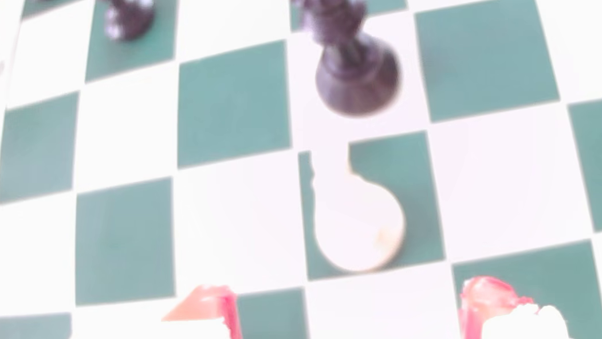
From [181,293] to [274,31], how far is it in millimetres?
84

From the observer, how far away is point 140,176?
0.21 meters

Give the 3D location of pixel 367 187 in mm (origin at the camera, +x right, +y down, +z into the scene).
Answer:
(17, 5, 178)

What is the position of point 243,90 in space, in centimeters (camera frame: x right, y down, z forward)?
(-1.7, -2.3, 20.9)

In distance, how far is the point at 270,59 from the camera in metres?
0.21

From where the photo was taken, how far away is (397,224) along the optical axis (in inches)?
6.91

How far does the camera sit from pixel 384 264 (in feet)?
0.59

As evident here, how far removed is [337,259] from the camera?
0.18 metres

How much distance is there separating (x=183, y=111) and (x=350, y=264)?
0.239 ft

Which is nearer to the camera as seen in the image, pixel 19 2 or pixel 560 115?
pixel 560 115

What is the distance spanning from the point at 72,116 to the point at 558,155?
15.4 centimetres

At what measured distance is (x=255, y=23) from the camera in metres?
0.22

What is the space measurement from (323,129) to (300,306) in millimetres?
50

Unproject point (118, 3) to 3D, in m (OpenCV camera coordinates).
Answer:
(-0.062, -0.054, 0.220)

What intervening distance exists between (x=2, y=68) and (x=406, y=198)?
0.17 meters

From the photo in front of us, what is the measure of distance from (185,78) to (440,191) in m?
0.09

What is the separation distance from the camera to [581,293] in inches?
6.38

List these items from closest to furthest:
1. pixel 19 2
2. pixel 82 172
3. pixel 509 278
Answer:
pixel 509 278, pixel 82 172, pixel 19 2

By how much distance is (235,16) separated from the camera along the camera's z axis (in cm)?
22.0

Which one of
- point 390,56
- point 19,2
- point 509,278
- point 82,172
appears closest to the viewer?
point 509,278

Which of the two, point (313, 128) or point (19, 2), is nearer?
point (313, 128)

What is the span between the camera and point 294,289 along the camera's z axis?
18.3cm

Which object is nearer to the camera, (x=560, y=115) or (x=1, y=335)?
(x=560, y=115)
